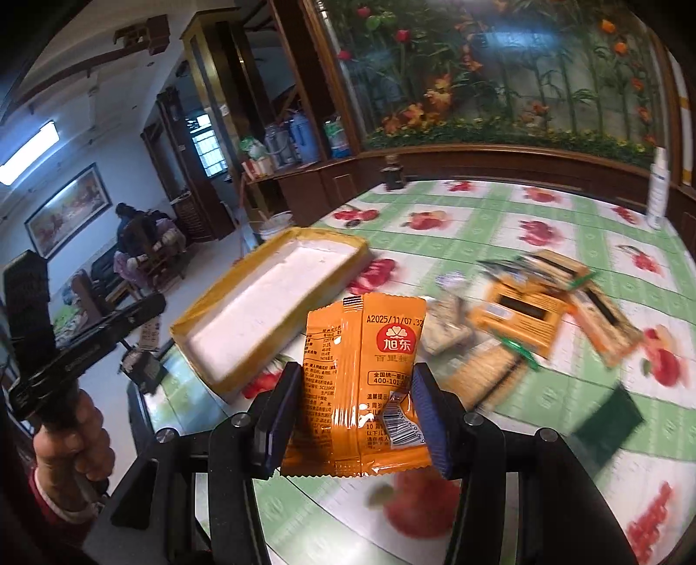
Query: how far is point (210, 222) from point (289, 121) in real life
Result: roughly 242.1 centimeters
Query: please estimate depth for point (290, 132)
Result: roughly 151.4 centimeters
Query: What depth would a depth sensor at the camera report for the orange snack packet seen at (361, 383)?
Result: roughly 10.7 centimeters
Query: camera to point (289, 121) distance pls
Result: roughly 149.2 centimeters
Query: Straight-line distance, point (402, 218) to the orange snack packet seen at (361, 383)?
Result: roughly 45.1 centimeters
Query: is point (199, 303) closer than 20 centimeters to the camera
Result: no
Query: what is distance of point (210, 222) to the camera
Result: roughly 330.1 centimeters
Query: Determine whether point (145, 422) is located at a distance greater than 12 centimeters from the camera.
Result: yes
